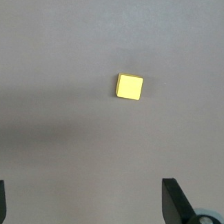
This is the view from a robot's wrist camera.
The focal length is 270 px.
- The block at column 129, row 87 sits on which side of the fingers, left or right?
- Right
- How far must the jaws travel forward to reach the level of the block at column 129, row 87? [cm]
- 43.2 centimeters
